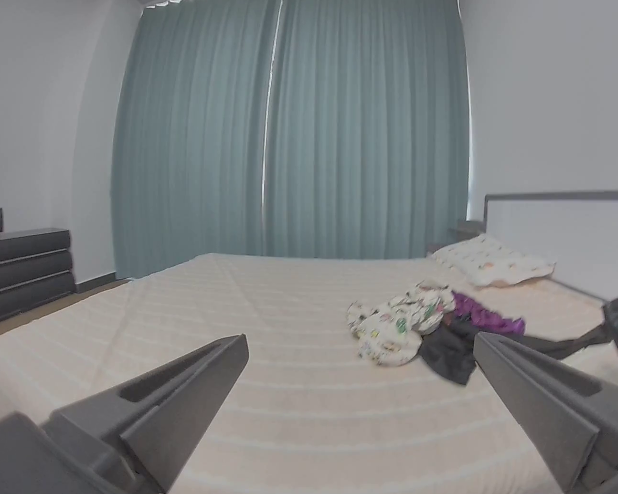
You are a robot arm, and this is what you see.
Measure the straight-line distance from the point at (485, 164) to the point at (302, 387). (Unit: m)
1.84 m
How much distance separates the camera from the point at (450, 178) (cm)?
177 cm
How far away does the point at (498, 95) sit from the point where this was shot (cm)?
117 cm
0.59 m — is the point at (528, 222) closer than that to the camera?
no
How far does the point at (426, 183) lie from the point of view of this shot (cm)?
180 cm
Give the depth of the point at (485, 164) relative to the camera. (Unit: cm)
145 cm
